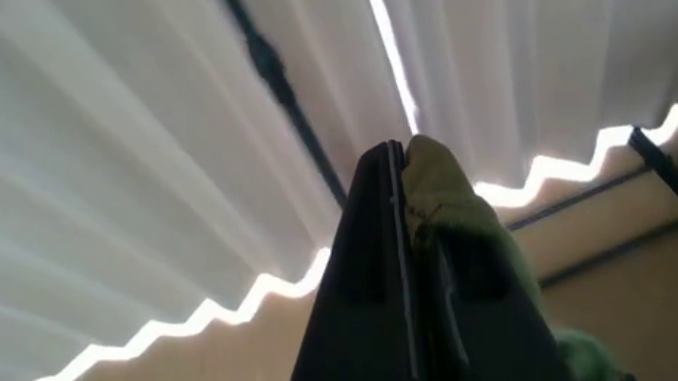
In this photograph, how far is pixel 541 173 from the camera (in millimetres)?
1210

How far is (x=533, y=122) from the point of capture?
3.407 feet

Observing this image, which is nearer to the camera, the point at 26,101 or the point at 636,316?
the point at 26,101

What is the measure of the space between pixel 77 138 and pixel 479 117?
747mm

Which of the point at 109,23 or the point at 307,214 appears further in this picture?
the point at 307,214

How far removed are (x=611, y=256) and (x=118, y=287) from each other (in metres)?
1.124

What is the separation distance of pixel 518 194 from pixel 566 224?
13.9 centimetres

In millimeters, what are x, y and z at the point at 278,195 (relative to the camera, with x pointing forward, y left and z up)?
(1040, 128, -9)

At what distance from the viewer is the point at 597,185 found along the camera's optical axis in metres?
1.160

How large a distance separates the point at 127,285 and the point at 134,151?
41.3 centimetres

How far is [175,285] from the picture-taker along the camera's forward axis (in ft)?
3.792

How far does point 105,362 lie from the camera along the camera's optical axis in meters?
1.383

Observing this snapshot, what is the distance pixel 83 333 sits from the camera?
126.5 centimetres

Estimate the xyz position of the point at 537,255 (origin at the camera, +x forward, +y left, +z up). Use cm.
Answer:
(112.7, -47.7, -15.5)

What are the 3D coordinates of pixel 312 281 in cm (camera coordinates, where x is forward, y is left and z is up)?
(129.3, 7.1, -24.1)

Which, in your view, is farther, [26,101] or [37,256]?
[37,256]

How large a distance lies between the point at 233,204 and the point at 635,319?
875 mm

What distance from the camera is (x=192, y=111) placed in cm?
77.9

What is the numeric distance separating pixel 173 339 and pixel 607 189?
3.950 ft

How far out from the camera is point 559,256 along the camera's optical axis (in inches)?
43.60

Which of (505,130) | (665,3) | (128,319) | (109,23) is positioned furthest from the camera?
(128,319)

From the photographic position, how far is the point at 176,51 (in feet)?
2.325

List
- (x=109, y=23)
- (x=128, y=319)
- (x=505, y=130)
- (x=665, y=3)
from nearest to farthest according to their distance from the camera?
1. (x=109, y=23)
2. (x=665, y=3)
3. (x=505, y=130)
4. (x=128, y=319)
